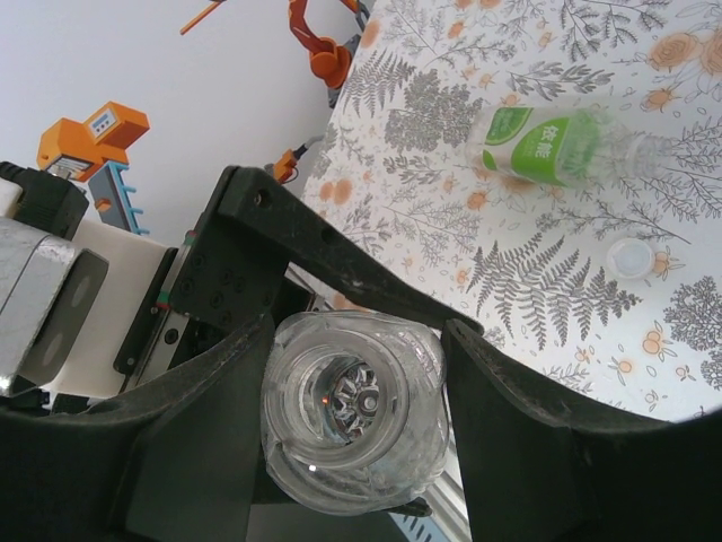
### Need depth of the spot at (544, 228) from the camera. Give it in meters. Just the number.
0.404

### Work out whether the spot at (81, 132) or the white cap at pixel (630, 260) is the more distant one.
spot at (81, 132)

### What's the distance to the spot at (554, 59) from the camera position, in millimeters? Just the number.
422

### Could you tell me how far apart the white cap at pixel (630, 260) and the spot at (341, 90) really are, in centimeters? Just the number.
50.2

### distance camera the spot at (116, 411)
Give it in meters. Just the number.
0.069

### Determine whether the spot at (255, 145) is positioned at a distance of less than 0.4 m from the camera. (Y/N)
N

